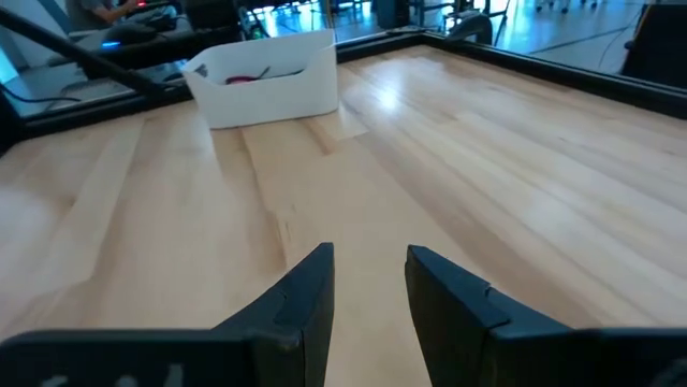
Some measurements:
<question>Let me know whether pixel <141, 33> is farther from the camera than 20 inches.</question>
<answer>yes</answer>
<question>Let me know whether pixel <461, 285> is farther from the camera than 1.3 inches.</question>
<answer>yes</answer>
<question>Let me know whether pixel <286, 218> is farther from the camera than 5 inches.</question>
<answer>yes</answer>
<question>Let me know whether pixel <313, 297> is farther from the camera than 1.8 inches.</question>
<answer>yes</answer>
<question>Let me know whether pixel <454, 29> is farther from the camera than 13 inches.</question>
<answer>yes</answer>
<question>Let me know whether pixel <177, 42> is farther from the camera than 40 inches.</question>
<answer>no</answer>
